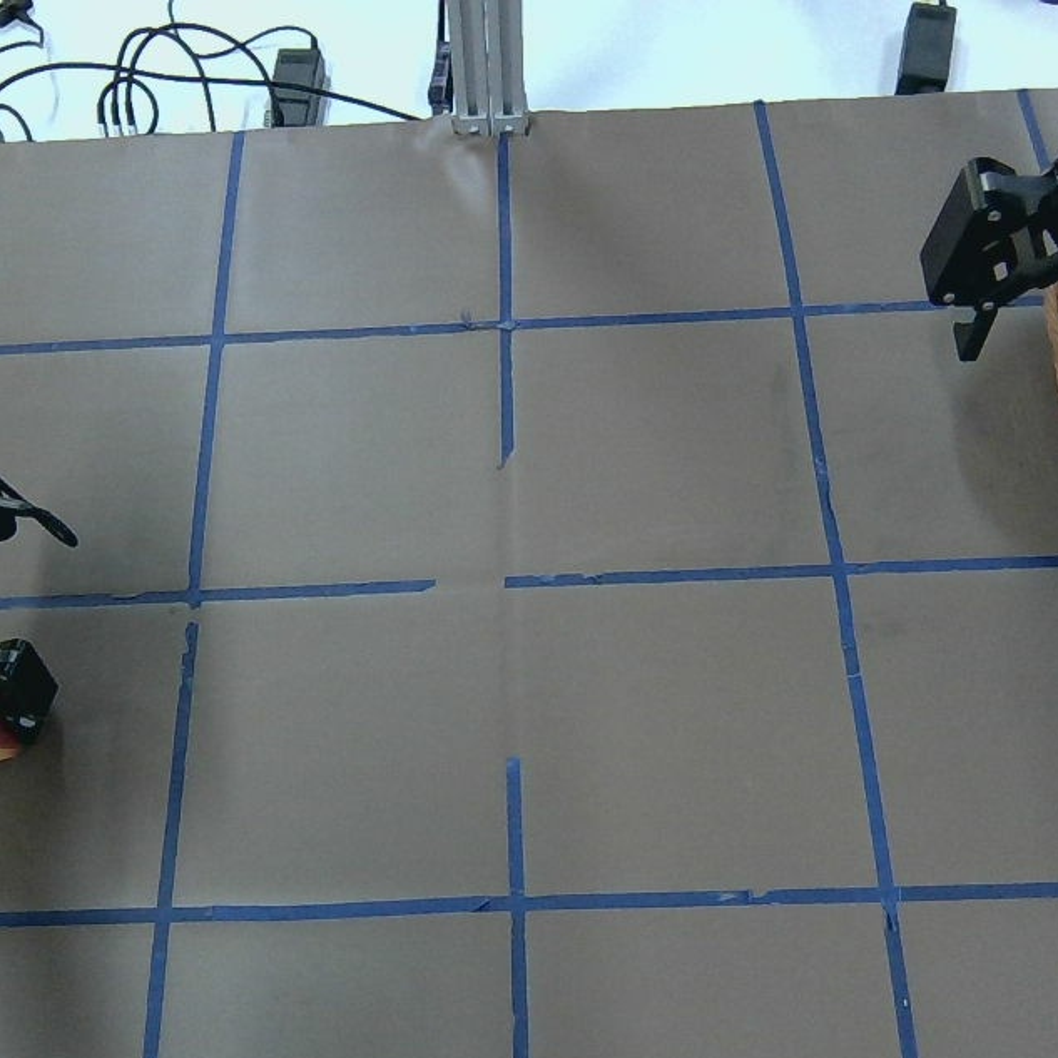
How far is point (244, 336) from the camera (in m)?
0.993
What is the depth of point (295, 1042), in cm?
75.5
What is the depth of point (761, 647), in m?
0.853
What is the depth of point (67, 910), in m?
0.798
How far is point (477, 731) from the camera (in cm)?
83.6
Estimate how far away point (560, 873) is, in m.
0.793
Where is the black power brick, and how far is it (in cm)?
(926, 55), 115.4 cm
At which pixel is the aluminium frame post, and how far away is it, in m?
(487, 40), 0.974 m
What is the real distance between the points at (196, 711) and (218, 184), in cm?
50.3
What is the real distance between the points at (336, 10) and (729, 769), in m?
0.936
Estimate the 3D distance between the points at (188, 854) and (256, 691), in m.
0.127
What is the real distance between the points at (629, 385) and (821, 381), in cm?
15.4
